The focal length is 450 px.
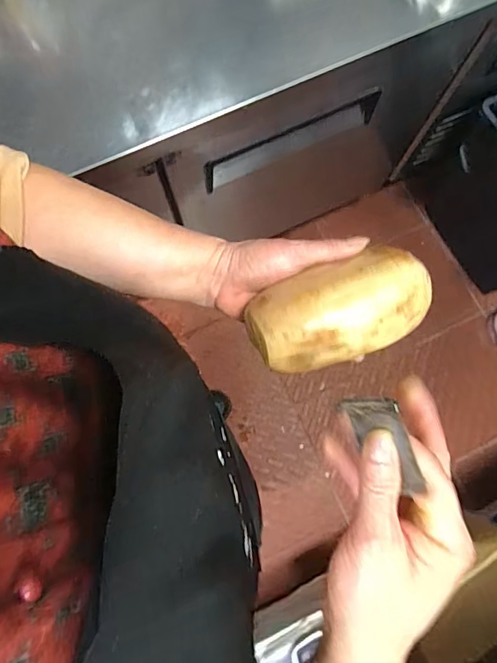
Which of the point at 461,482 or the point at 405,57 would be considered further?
the point at 461,482

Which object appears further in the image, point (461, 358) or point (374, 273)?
point (461, 358)

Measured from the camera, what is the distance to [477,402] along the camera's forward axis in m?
1.25

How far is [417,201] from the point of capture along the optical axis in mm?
1279

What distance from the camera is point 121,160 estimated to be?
54.3 centimetres

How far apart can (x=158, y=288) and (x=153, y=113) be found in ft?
1.00

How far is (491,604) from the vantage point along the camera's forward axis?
703mm

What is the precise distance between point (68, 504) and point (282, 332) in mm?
163

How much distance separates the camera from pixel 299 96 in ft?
1.88

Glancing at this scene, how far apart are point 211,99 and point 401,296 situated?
1.251ft

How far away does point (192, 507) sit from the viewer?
0.24 metres

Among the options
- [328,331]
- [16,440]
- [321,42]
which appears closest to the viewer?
[16,440]

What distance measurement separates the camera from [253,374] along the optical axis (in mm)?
1230

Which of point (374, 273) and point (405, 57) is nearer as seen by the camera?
point (374, 273)

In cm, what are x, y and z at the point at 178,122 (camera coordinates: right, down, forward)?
(-8.8, -26.3, 53.3)

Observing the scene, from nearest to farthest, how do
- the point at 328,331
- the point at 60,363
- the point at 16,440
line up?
1. the point at 16,440
2. the point at 60,363
3. the point at 328,331

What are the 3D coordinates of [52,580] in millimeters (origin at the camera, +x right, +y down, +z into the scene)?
(-71, 89, 173)

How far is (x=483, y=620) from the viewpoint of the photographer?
694mm

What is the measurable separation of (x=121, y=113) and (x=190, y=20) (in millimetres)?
232

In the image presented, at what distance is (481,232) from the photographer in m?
1.22

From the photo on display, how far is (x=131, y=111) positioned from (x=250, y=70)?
165 mm

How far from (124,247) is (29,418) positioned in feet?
0.56

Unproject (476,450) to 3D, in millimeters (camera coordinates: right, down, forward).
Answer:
(583, 296, 1207)
